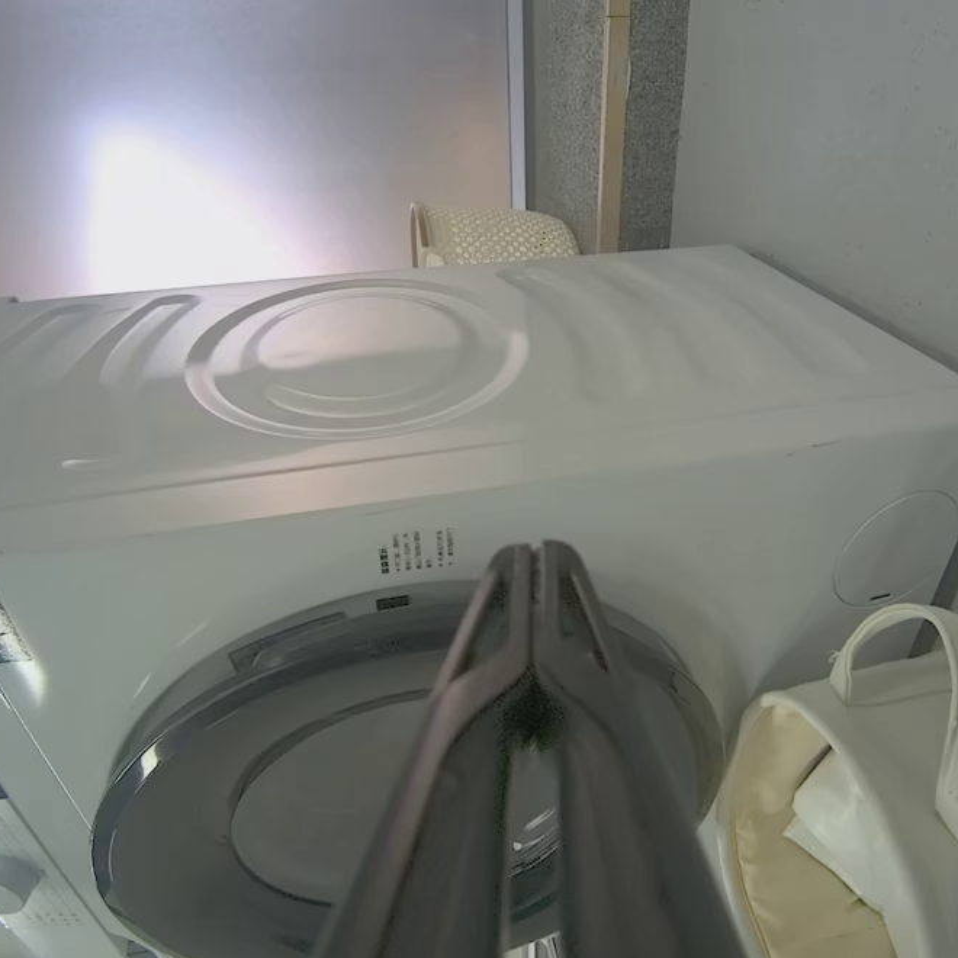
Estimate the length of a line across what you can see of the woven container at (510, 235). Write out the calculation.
Physical size: about 21.6 cm
Edge pixels: (411, 235), (574, 235)
Size in the image = 574 - 411 = 163 px
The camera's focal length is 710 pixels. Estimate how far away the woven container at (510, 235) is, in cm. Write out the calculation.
Depth = focal length * physical size / size in the image = 710 * 21.6 / 163 = 94.1 cm
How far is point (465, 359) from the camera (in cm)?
55.1
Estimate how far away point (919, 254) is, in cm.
56.6
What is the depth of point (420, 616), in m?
0.44
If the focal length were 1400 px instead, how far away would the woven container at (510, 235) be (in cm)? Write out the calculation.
Depth = focal length * physical size / size in the image = 1400 * 21.6 / 163 = 185.5 cm
